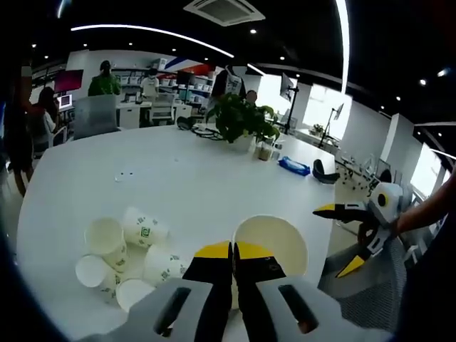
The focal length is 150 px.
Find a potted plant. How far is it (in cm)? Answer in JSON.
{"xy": [242, 121], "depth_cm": 68.4}
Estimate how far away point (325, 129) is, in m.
2.375
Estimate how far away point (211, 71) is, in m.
5.386
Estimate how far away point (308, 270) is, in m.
0.242
